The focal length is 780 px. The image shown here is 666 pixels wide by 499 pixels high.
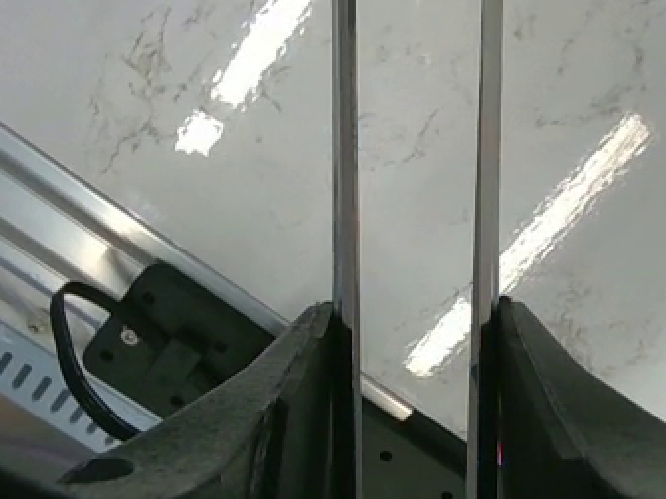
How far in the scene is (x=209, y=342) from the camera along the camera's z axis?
385 millimetres

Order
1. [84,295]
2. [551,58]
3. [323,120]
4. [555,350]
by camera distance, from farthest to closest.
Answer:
[84,295] > [323,120] > [551,58] > [555,350]

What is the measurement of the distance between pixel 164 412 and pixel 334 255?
12.2 cm

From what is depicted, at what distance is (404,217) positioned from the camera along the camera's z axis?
1.161 feet

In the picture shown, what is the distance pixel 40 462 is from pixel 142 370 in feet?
0.306

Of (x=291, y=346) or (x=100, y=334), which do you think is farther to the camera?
(x=100, y=334)

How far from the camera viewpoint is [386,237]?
0.359 m

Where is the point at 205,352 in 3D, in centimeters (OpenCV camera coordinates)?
(-6.0, 5.0, 38.7)

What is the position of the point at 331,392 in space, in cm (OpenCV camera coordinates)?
(0.0, 2.2, 12.4)

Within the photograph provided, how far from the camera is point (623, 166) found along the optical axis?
0.329m

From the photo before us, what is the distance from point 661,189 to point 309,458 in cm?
27.7

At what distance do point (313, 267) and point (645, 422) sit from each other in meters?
0.288

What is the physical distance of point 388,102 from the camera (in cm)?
33.3

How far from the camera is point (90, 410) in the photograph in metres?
0.397

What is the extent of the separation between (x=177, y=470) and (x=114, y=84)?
11.74 inches

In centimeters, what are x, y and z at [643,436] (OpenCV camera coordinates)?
(3.4, 2.0, 8.2)

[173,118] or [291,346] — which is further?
[173,118]

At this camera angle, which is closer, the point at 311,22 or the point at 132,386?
the point at 311,22

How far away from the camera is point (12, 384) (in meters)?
0.418

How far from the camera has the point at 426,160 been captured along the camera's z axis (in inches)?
13.43

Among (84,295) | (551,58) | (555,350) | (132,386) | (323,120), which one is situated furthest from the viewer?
(132,386)

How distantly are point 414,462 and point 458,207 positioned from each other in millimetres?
136

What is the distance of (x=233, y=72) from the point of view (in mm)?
338
